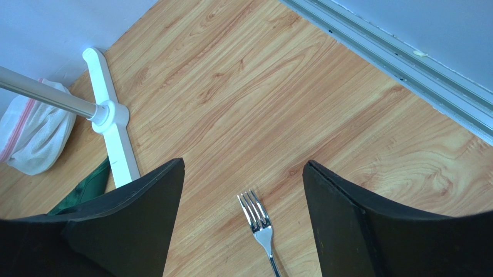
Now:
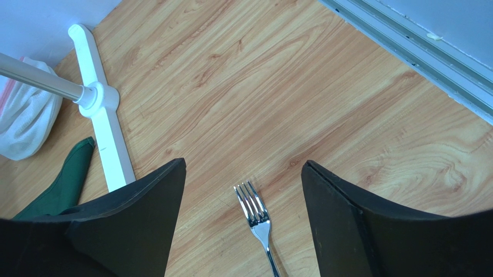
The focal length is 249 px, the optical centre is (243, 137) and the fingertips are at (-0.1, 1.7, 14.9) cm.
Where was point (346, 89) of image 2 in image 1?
[340, 102]
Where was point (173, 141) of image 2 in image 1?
[180, 154]
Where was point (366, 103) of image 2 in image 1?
[358, 115]
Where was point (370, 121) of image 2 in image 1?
[363, 132]
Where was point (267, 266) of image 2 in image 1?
[270, 271]
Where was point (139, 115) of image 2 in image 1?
[148, 130]
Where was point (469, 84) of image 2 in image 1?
[453, 96]
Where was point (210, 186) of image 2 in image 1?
[215, 195]
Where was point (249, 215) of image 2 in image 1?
[251, 221]
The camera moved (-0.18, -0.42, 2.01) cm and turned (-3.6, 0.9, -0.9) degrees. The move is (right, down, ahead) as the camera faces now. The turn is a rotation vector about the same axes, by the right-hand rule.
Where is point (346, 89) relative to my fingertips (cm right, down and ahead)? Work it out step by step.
Same point in image 1: (340, 102)
Lens distortion: small
Corrected for the turn = (340, 102) rotated by (3.6, -0.9, 0.9) degrees = (337, 88)
Shift in x = 337 - 346 = -9 px, too small to triangulate
Estimated depth ≈ 25.5 cm
Right of the camera ≈ 10.7 cm
Down from the camera ≈ -5.0 cm
Offset = (right, down, depth) - fingertips = (10.7, -5.0, 25.5) - (-0.1, 1.7, 14.9) = (10.8, -6.7, 10.6) cm
Between the fingers? no
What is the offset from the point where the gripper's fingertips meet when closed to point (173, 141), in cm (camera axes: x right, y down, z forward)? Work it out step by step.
Same point in image 1: (180, 154)
Lens distortion: small
Corrected for the turn = (180, 154) rotated by (3.6, -0.9, 0.9) degrees = (176, 137)
Shift in y = 137 - 141 = -4 px, too small to triangulate
Estimated depth ≈ 31.9 cm
Right of the camera = (x - centre x) * depth / focal length = (173 - 243) * 31.9 / 249 = -9.0 cm
Down from the camera = (y - centre y) * depth / focal length = (141 - 137) * 31.9 / 249 = 0.5 cm
Offset = (right, down, depth) - fingertips = (-9.0, 0.5, 31.9) - (-0.1, 1.7, 14.9) = (-8.9, -1.2, 17.0) cm
Between the fingers? no
